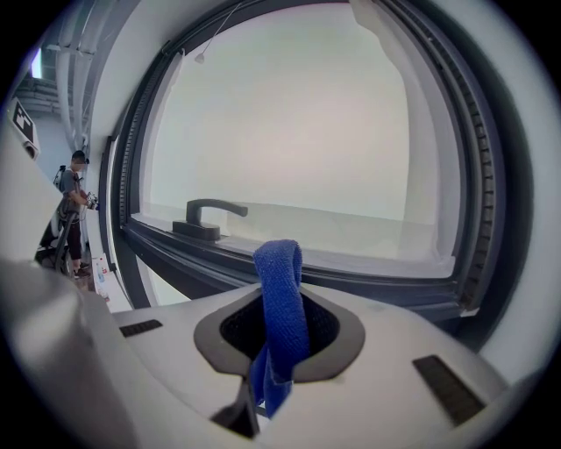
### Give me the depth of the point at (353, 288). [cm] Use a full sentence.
From the lens, the point at (353, 288) is about 10.8 centimeters away.

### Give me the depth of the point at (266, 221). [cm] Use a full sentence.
From the lens, the point at (266, 221) is about 19.7 centimeters away.

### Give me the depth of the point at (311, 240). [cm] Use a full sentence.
From the lens, the point at (311, 240) is about 17.7 centimeters away.

